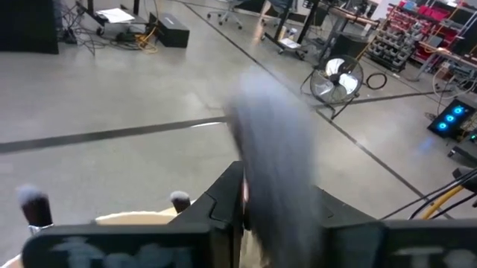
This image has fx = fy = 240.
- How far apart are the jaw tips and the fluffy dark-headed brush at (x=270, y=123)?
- ~0.040 meters.
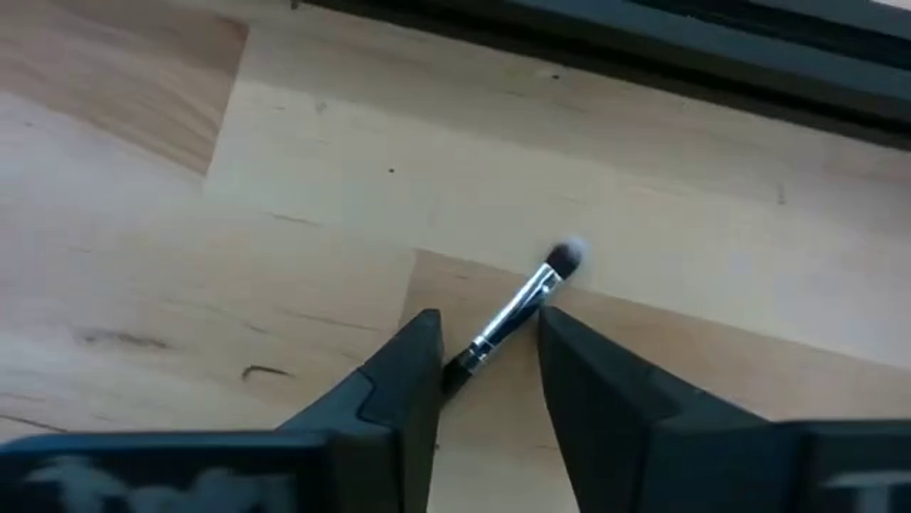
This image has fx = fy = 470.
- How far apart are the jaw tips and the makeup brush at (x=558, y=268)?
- ~0.020 meters.
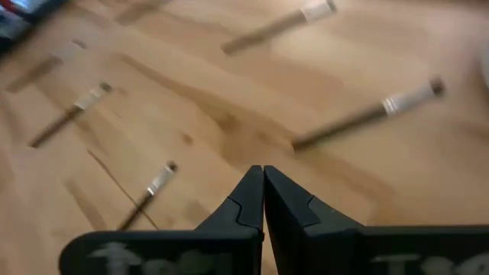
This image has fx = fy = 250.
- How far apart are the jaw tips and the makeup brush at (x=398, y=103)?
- ~0.164 meters.
